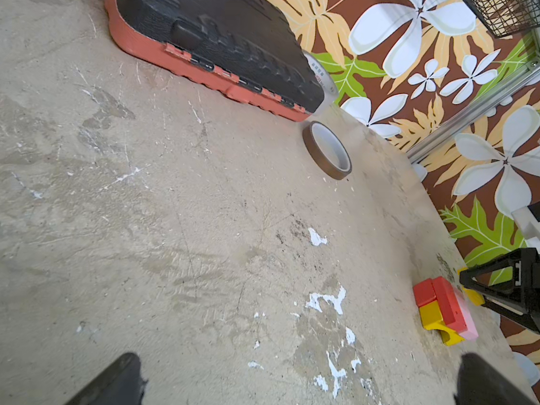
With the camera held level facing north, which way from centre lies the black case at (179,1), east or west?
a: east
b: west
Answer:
b
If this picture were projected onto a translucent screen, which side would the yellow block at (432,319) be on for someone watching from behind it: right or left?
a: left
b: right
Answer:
a
